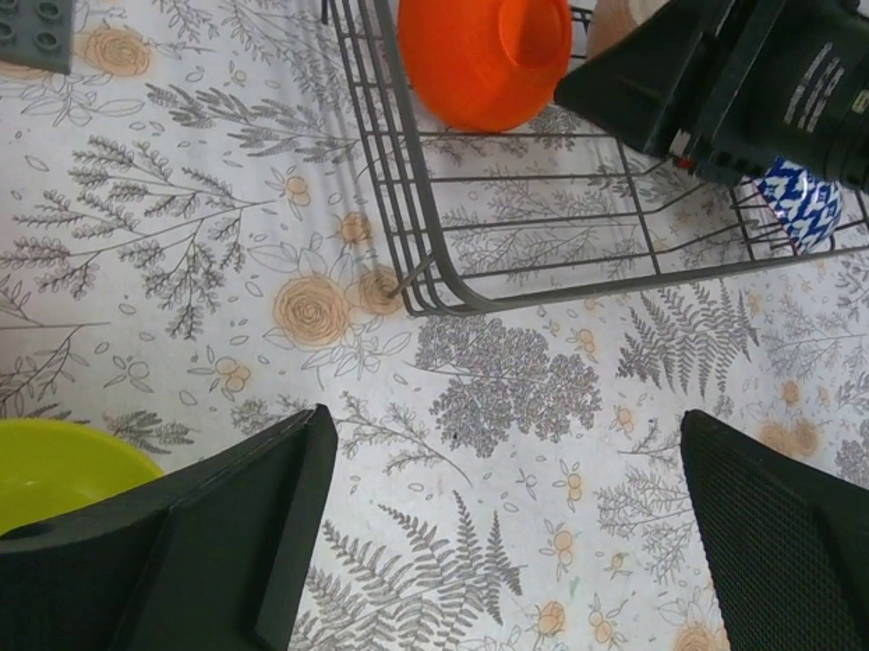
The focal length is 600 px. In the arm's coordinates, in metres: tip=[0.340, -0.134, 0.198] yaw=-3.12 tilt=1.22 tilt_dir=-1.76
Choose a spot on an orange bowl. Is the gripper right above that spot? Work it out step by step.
Orange bowl: at (481, 48)
Spot straight below the gripper: (325, 468)
Gap right in the picture ≈ 0.046 m
Gap up in the picture ≈ 0.220 m
Picture right, in the arm's axes = (cos(yaw), sin(yaw)) = (cos(-3.12), sin(-3.12)) = (-1.000, -0.022)
Picture up, in the arm's axes = (-sin(yaw), cos(yaw)) = (0.022, -1.000)
Move = gap right × picture right + gap up × picture up = 0.046 × (-1.000, -0.022) + 0.220 × (0.022, -1.000) = (-0.041, -0.221) m
New position = tip + move = (0.340, -0.134) + (-0.041, -0.221) = (0.299, -0.355) m
Length of the move = √((-0.041)² + (-0.221)²) = 0.225 m
Lined up (within 0.02 m)? 0.225 ≥ 0.02, so no
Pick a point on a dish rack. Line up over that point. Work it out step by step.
Dish rack: at (536, 216)
Spot straight below the gripper: (325, 468)
Gap right in the picture ≈ 0.125 m
Gap up in the picture ≈ 0.172 m
Picture right, in the arm's axes = (cos(yaw), sin(yaw)) = (cos(-3.12), sin(-3.12)) = (-1.000, -0.022)
Picture up, in the arm's axes = (-sin(yaw), cos(yaw)) = (0.022, -1.000)
Move = gap right × picture right + gap up × picture up = 0.125 × (-1.000, -0.022) + 0.172 × (0.022, -1.000) = (-0.121, -0.175) m
New position = tip + move = (0.340, -0.134) + (-0.121, -0.175) = (0.219, -0.309) m
Length of the move = √((-0.121)² + (-0.175)²) = 0.213 m
Lined up already (within 0.02 m)? 0.213 ≥ 0.02, so no
